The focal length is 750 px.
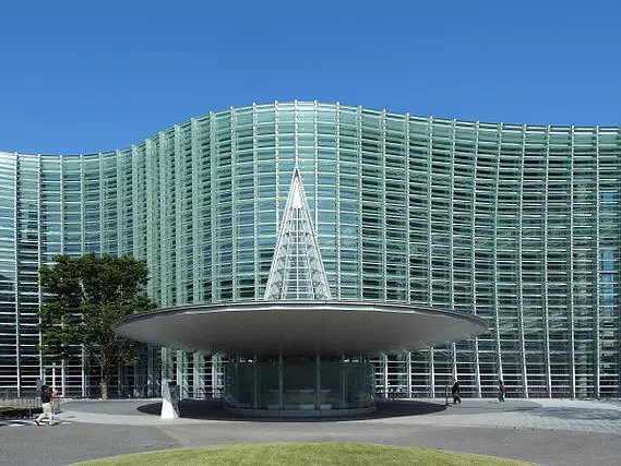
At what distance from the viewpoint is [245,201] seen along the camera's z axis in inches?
2250

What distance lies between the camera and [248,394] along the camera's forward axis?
36415mm

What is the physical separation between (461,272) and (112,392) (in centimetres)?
3111

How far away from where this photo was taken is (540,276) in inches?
2335

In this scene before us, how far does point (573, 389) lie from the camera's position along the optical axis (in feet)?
190

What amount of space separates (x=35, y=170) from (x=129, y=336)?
37564 millimetres

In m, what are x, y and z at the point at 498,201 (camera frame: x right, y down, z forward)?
(14.88, -2.51, 59.71)

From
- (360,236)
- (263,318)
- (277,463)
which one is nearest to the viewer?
(277,463)

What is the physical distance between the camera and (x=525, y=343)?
5936 cm

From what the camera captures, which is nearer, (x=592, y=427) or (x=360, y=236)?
(x=592, y=427)

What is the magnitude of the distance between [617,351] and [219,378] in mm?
30684

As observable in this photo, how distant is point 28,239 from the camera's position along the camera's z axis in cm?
6668

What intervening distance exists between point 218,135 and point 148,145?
873cm

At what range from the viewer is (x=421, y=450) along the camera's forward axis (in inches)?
784

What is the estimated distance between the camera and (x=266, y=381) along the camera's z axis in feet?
117

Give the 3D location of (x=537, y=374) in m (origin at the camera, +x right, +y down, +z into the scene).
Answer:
(17.69, 11.05, 58.71)

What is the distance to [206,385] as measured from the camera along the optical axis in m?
58.7

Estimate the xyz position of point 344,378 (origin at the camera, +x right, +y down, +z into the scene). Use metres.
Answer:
(1.62, 6.95, 36.01)

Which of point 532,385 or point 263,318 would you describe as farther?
point 532,385

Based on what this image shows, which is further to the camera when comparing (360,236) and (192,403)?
(360,236)

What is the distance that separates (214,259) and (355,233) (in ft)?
36.0

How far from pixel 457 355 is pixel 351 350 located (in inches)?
942

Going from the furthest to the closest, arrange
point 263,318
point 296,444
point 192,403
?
point 192,403
point 263,318
point 296,444
